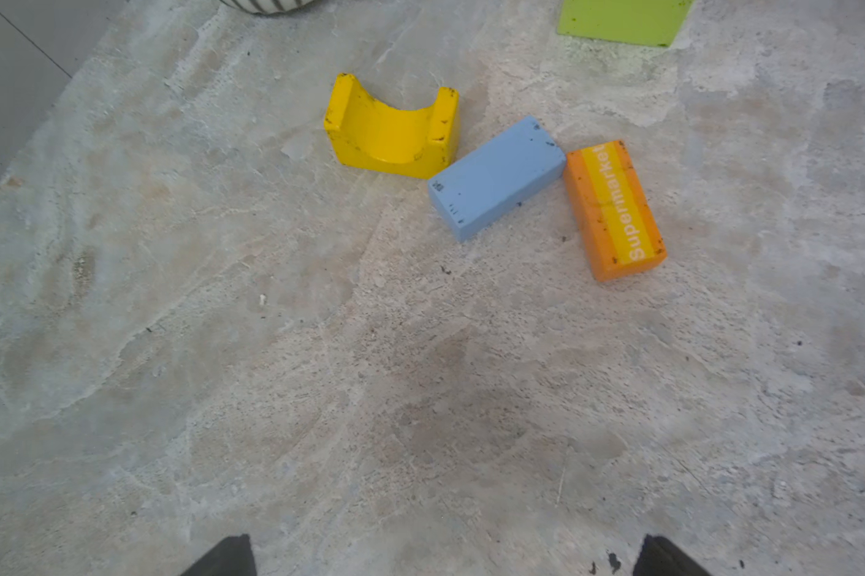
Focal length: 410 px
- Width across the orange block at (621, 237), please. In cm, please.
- 3.1 cm
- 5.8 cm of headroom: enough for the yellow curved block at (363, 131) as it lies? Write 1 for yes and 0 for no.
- 1
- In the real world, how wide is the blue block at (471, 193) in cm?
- 3.1 cm
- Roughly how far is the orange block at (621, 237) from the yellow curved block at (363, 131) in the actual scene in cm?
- 13.0 cm
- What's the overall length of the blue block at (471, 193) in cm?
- 6.4 cm
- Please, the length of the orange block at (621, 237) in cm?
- 5.9 cm
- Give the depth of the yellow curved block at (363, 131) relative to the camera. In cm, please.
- 19.9 cm
